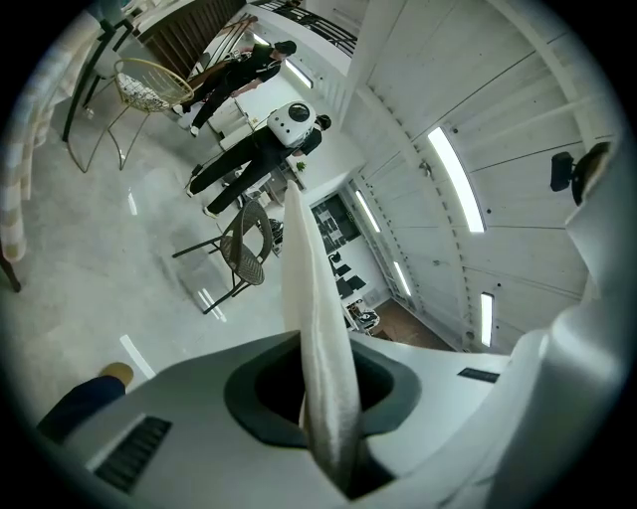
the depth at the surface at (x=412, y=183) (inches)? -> 80.1in.
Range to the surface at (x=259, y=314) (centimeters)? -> 129.5cm.
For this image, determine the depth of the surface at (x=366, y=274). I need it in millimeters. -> 4856mm.
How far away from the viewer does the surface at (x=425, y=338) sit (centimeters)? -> 317.4cm.
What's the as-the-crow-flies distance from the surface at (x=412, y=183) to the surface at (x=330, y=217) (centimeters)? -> 275.5cm.
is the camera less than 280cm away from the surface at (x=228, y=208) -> Yep.
